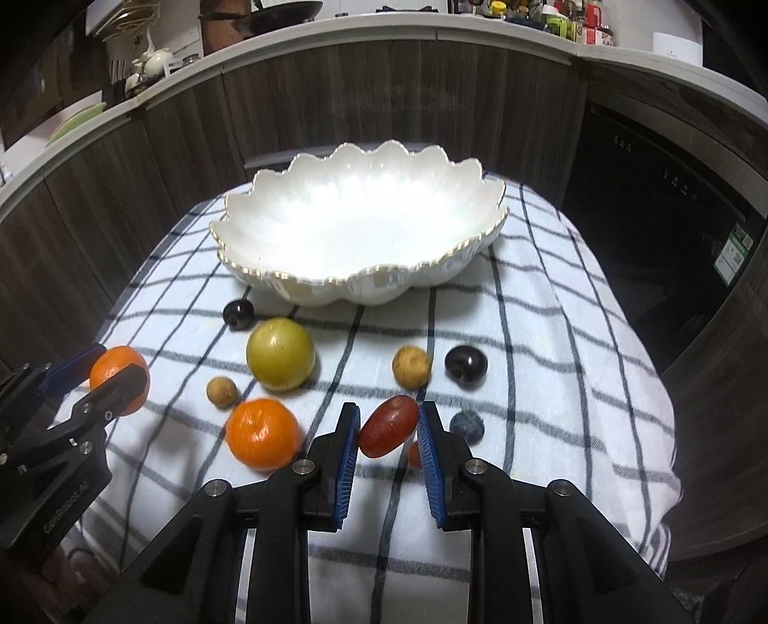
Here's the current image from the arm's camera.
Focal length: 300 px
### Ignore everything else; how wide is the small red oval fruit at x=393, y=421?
1.6 cm

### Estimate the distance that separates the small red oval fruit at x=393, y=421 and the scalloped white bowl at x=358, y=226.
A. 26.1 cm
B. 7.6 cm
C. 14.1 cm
A.

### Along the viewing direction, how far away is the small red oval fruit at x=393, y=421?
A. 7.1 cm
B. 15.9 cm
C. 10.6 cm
C.

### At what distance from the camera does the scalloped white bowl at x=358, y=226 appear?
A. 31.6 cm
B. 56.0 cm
A.

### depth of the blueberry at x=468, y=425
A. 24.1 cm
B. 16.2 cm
B.

